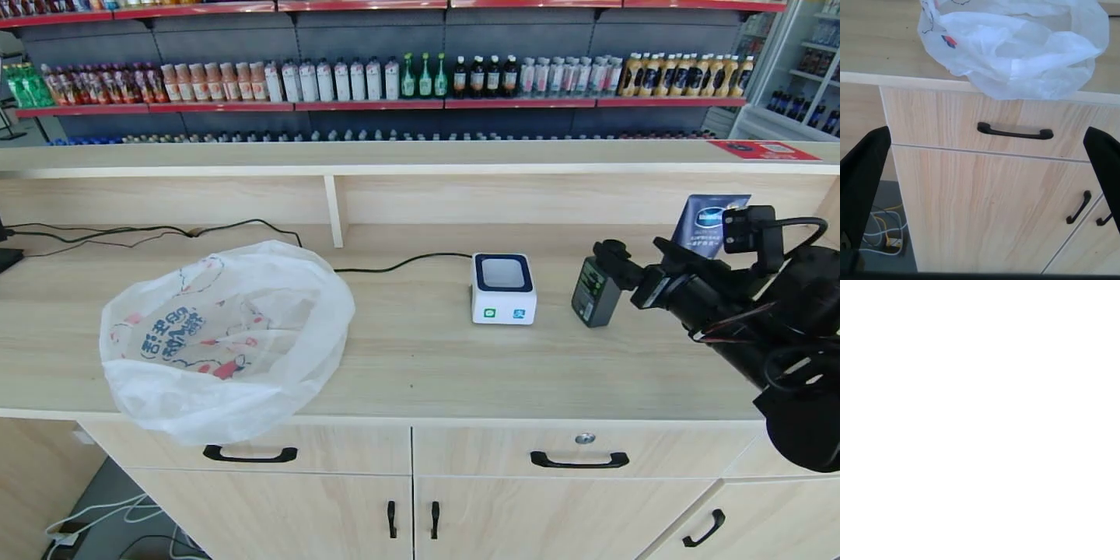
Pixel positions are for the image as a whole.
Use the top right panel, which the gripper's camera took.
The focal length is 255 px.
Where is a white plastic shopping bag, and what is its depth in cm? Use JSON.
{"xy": [1016, 39], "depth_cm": 30.3}
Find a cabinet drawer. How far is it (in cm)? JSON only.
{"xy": [955, 116], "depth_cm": 42.1}
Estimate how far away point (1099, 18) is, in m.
0.388
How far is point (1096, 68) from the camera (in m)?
0.422
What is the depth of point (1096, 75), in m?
0.408
